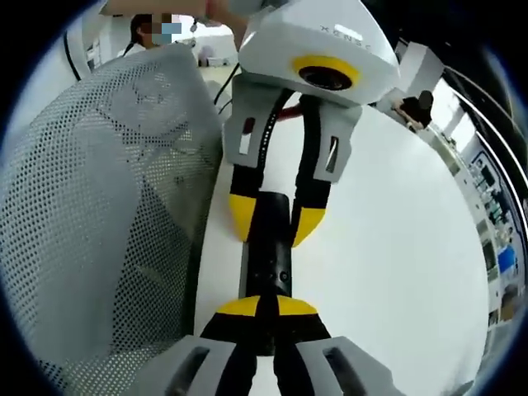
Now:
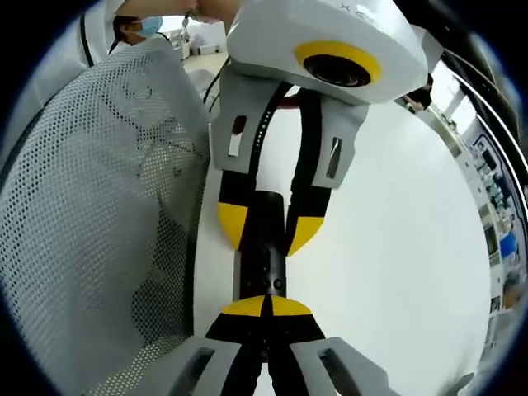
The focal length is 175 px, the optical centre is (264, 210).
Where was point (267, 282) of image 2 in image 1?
[274, 274]
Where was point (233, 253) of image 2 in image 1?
[241, 246]
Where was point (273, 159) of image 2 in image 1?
[280, 165]
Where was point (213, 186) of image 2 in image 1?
[224, 180]
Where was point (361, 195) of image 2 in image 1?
[361, 201]
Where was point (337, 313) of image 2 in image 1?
[339, 310]
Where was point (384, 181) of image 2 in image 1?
[382, 191]
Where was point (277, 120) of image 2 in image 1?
[284, 131]
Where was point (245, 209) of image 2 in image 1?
[254, 200]
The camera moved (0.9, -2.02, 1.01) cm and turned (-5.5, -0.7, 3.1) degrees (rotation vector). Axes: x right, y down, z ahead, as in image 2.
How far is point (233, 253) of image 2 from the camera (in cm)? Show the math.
Same point in image 1: (241, 246)
Lens distortion: small
With the camera's turn undone = (241, 246) rotated by (5.5, 0.7, -3.1) degrees = (245, 230)
Parallax in y = 230 - 253 = -23 px
Pixels from centre = 230 - 210 = 20 px
Depth = (focal length × move down - pixels from centre × move ahead) / parallax = (175 × (-2.02) - 20 × 1.01) / (-23) = (-353.5 - 20.2) / (-23) = -373.7 / (-23) = 16.2 cm
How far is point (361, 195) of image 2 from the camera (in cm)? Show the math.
Same point in image 1: (361, 201)
Lens distortion: too large to triangulate
Depth ≈ 20.9 cm
